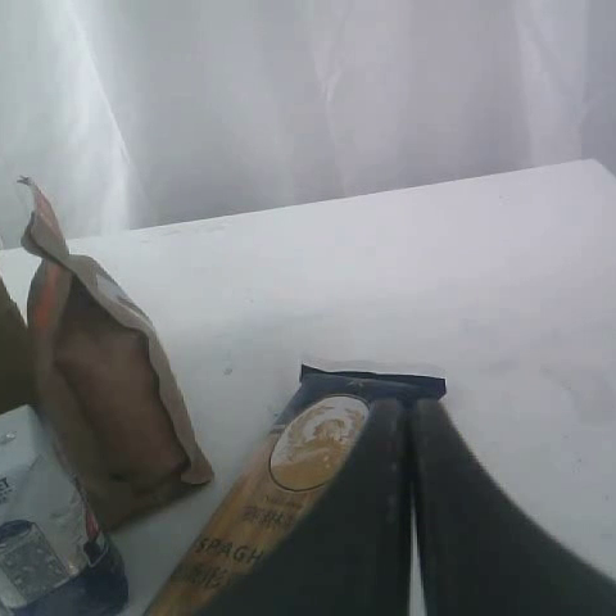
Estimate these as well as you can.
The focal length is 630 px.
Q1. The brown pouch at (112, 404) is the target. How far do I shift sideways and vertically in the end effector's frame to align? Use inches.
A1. It's 5.6 inches to the left and 3.9 inches down in the gripper's frame.

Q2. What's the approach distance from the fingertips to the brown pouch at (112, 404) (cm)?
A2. Roughly 18.1 centimetres.

